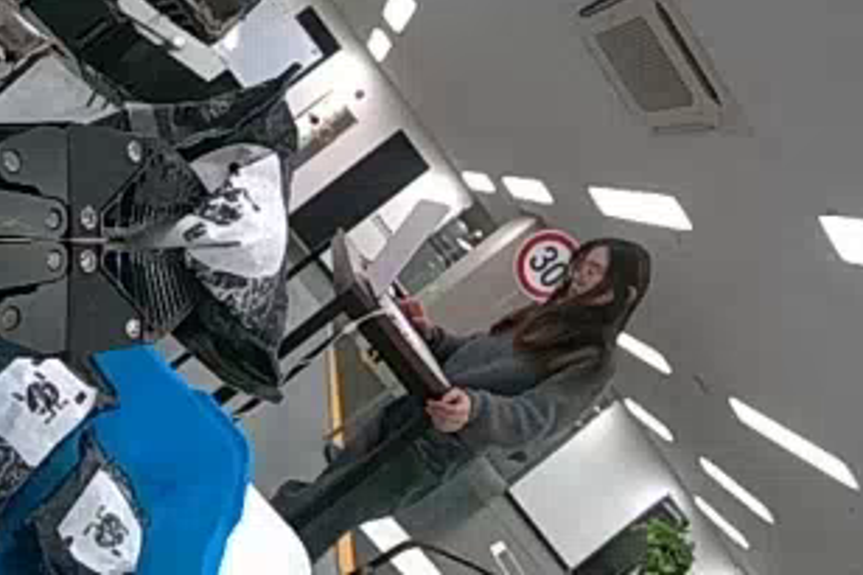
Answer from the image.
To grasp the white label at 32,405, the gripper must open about 5.3cm.
